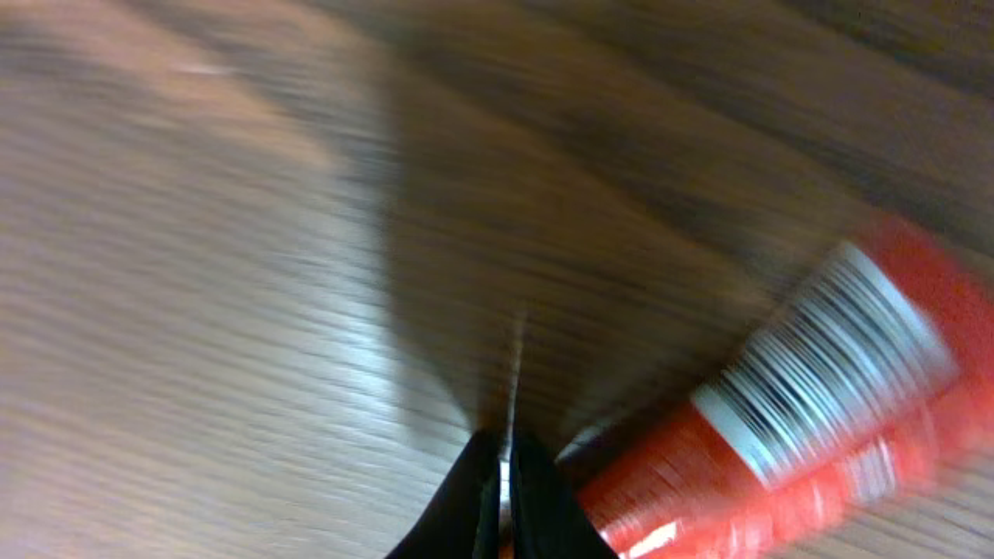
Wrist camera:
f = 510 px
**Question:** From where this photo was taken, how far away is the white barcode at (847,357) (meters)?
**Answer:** Depth: 0.080 m.

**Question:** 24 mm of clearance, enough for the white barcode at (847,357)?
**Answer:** nope

